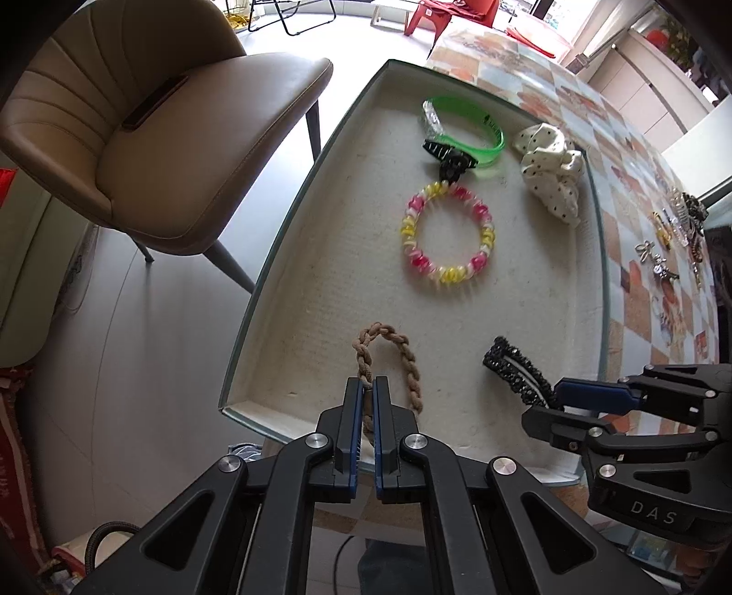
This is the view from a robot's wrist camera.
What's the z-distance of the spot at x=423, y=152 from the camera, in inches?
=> about 7.3 in
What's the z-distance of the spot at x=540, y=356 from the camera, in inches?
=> about 6.5 in
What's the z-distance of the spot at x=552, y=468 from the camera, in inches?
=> about 5.8 in
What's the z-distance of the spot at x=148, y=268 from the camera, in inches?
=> about 27.4 in
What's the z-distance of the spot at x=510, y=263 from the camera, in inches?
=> about 6.9 in
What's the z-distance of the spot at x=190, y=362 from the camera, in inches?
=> about 26.1 in
